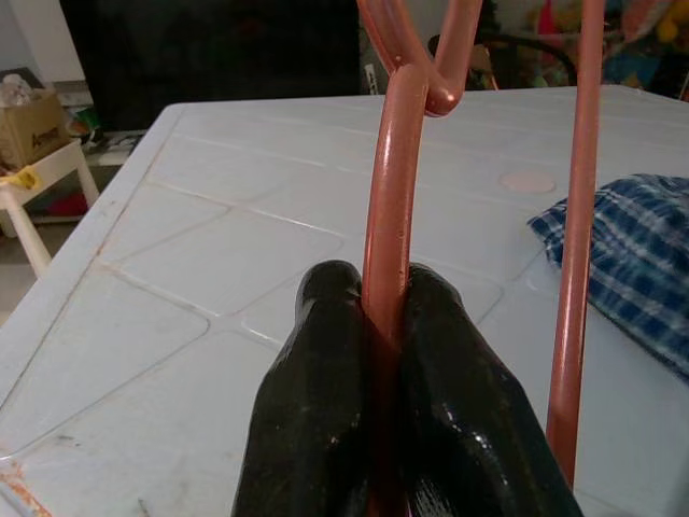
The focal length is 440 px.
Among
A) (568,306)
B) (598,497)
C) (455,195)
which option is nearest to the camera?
(568,306)

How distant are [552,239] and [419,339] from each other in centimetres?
27.1

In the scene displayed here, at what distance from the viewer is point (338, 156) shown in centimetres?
46.5

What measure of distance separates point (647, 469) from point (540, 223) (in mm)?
188

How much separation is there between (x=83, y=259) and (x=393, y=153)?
29.5 cm

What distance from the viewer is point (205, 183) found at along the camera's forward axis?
415 mm

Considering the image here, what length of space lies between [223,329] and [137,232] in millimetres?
147

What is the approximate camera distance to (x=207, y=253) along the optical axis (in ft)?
1.009

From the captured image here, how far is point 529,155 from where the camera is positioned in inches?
18.19

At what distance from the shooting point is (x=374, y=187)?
84 millimetres

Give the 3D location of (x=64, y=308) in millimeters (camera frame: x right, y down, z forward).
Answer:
(-167, 30, 259)

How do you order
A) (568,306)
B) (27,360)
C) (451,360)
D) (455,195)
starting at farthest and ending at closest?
(455,195) > (27,360) > (568,306) > (451,360)

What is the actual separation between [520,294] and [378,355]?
0.696 ft

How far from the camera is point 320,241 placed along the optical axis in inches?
12.50

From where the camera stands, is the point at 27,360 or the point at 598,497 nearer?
the point at 598,497

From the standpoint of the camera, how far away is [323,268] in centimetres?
8.8

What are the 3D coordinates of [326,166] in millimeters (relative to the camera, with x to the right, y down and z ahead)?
(-21, -92, 442)

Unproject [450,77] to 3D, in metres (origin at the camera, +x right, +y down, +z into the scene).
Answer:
(0.023, -0.041, 0.100)

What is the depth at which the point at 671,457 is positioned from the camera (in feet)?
0.573

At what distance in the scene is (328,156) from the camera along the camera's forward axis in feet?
1.529

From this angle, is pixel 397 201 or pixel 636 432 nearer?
pixel 397 201

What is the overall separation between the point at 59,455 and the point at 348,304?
171 mm
